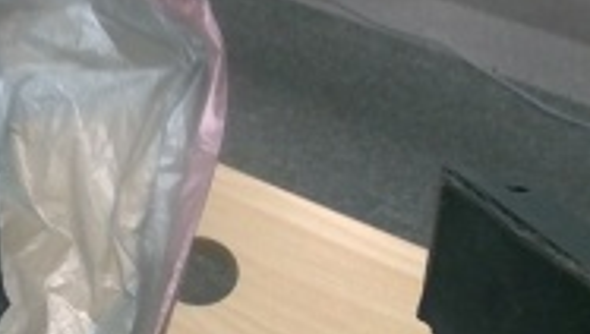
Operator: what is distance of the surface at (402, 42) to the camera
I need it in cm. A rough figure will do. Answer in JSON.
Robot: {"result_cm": 166}
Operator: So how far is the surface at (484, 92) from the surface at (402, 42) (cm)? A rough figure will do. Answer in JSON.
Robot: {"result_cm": 21}
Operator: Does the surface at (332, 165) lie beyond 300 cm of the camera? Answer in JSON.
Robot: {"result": false}
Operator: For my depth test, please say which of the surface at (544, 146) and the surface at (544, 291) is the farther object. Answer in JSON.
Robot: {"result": "surface at (544, 146)"}
